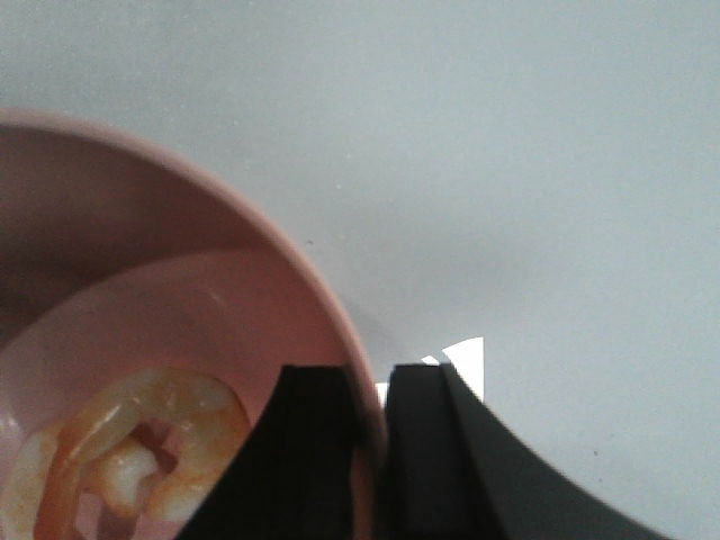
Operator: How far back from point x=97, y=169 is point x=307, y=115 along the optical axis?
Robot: 30 mm.
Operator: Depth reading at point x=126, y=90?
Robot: 150 mm.
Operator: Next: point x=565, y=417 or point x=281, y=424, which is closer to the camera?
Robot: Point x=281, y=424.
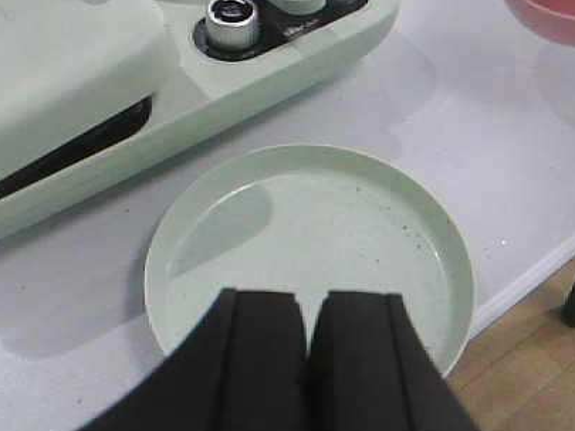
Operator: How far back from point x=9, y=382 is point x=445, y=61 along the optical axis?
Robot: 159 mm.
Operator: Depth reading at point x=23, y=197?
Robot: 370 mm.
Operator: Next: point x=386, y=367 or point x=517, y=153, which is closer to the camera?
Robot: Point x=386, y=367.
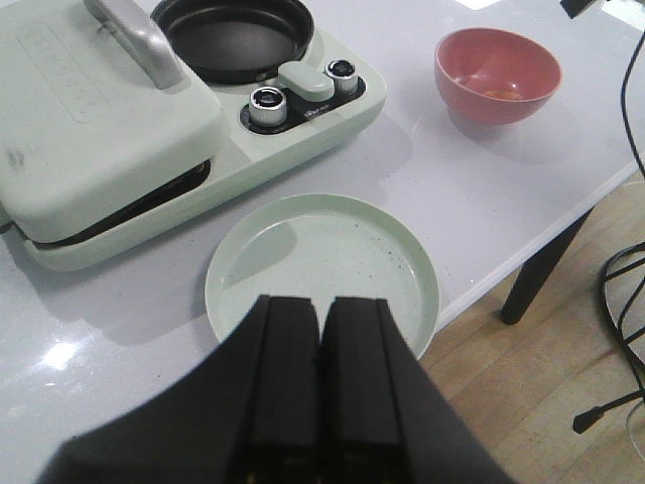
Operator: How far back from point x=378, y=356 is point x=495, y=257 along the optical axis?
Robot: 353 mm.
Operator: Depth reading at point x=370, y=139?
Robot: 530 mm.
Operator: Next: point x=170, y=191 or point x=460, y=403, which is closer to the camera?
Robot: Point x=170, y=191.
